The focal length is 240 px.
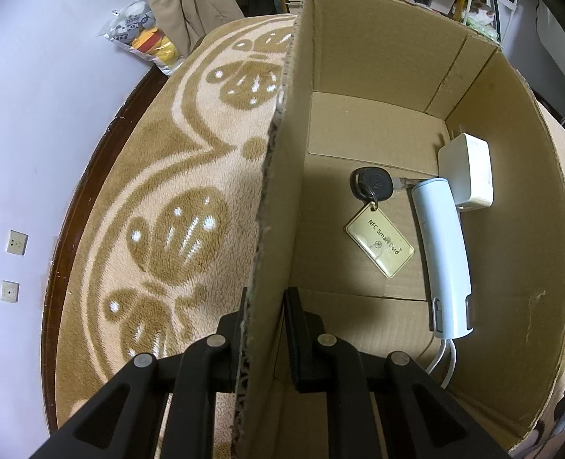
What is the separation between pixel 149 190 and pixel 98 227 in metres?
0.083

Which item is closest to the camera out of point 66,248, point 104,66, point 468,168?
point 468,168

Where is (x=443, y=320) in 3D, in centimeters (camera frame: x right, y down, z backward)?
(10.6, 5.8, -12.1)

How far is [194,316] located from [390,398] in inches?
6.00

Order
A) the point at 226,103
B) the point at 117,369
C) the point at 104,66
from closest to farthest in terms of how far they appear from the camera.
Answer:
the point at 117,369
the point at 226,103
the point at 104,66

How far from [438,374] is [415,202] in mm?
132

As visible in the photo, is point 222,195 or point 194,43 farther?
point 194,43

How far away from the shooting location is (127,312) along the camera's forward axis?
177 mm

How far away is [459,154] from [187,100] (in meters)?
0.281

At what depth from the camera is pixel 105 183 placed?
0.748 ft

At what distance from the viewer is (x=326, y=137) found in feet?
0.576

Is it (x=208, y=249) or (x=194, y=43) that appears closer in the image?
(x=208, y=249)

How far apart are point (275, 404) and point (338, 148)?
0.193m

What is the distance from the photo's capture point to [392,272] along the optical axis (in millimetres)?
150

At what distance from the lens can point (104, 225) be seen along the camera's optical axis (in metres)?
0.210

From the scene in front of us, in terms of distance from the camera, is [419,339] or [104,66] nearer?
[419,339]

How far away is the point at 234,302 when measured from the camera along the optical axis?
0.542 feet

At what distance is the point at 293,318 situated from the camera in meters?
0.090

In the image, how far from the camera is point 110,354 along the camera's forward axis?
16.7 cm

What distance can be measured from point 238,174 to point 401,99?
0.160 m

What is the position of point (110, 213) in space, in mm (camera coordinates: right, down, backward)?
(-188, -18, -212)

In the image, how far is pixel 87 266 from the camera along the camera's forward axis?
19.9 cm

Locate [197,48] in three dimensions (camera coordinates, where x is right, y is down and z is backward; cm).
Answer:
(-13.0, -28.9, -28.1)
